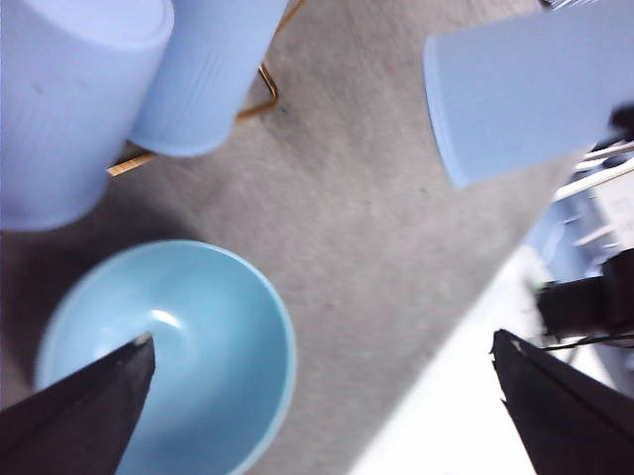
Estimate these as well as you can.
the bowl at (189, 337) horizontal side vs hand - left
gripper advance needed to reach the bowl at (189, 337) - 12.4 centimetres
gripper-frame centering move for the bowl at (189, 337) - 8.0 centimetres left and 7.8 centimetres down
